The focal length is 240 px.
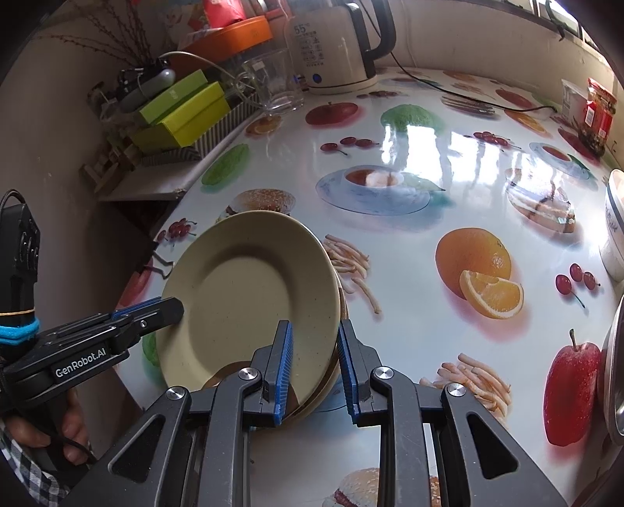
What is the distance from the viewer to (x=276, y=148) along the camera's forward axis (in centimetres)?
29.8

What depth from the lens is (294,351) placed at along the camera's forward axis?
0.120m

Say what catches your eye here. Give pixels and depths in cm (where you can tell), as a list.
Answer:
- metal bowl (616, 371)
- beige plate (250, 304): 14.9 cm
- white bowl (614, 230)

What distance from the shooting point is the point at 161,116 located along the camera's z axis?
32.2 centimetres

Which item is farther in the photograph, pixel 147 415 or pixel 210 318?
pixel 210 318

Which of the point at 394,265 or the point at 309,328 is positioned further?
the point at 394,265

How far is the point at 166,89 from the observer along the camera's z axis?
1.055 ft

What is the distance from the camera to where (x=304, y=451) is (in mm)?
119

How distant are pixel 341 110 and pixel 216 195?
0.738 ft

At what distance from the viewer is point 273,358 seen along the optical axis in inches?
3.46

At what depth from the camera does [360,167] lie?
23.0 centimetres

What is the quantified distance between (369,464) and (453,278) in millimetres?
136

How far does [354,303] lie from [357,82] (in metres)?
0.402

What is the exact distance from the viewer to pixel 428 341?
0.440 feet

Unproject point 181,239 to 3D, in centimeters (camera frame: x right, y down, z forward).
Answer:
(-16.0, -3.1, 26.2)

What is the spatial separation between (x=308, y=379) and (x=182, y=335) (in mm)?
107

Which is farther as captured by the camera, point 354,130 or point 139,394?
point 354,130

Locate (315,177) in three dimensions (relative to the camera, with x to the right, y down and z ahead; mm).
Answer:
(4, -92, 242)
